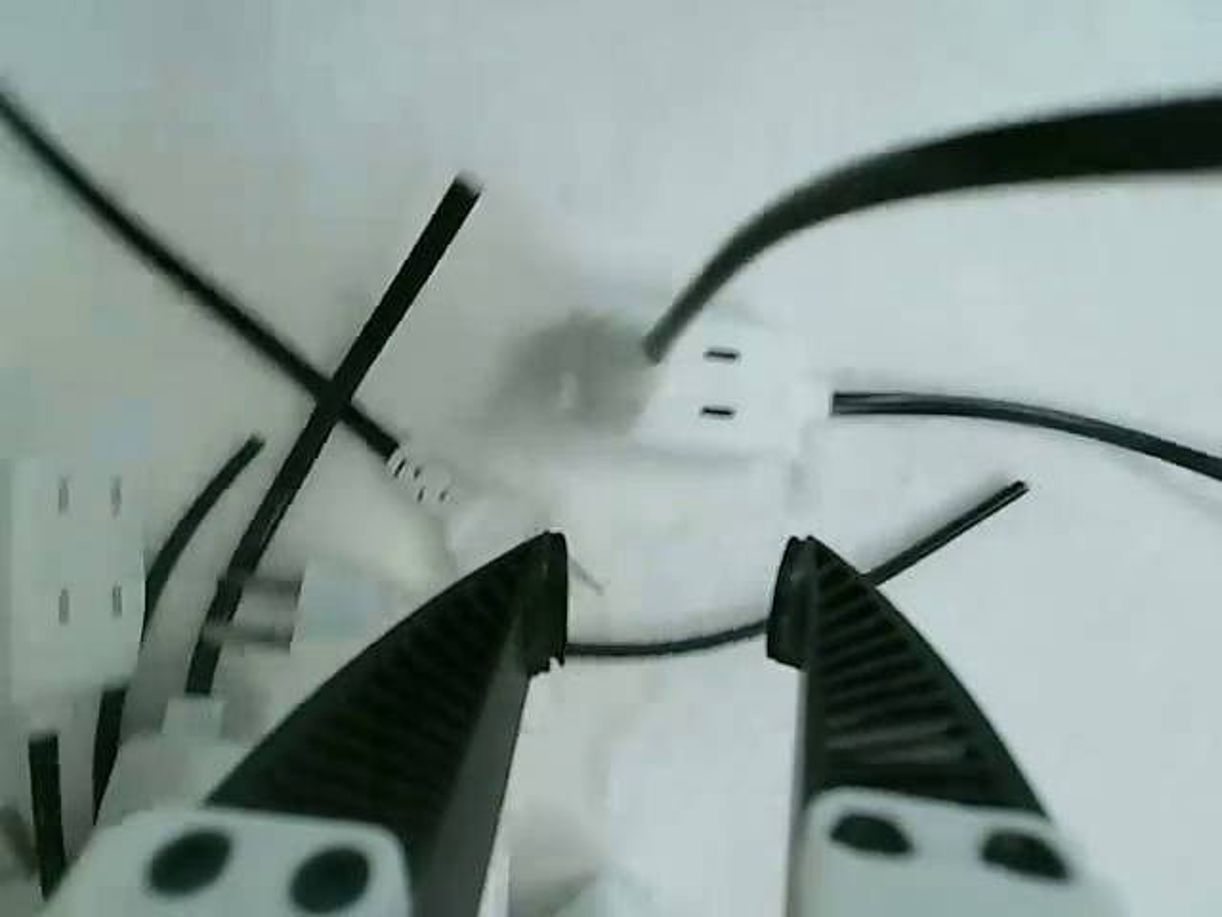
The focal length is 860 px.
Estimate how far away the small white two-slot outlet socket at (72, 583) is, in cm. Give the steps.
Physical size ≈ 4.9 cm
Endpoints: (72, 465), (72, 696)
Apparent size = 696 − 465 = 231 px
Distance from the camera = focal length × physical size ÷ apparent size = 860 × 4.9 ÷ 231 = 18.2 cm
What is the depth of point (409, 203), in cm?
19.6
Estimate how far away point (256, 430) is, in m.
0.190
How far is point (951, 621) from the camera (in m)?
0.193
